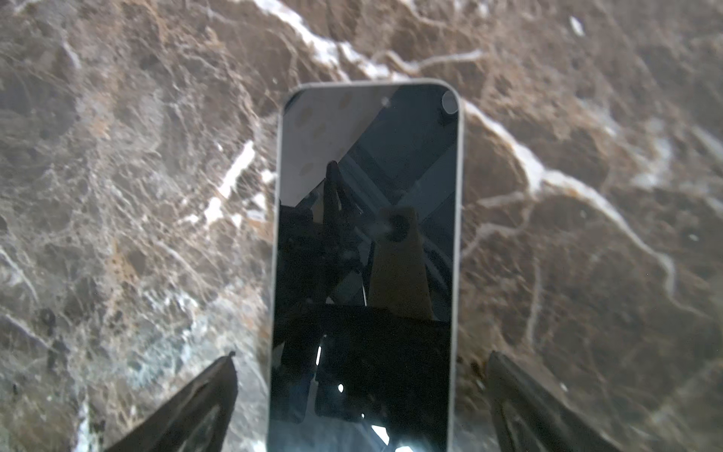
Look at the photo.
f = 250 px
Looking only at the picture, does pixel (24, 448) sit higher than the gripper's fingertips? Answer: no
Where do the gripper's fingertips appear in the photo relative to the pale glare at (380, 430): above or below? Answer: above
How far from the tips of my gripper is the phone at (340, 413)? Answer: about 2.3 centimeters
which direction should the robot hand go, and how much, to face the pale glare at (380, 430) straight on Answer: 0.8 centimeters right, 2.5 centimeters down
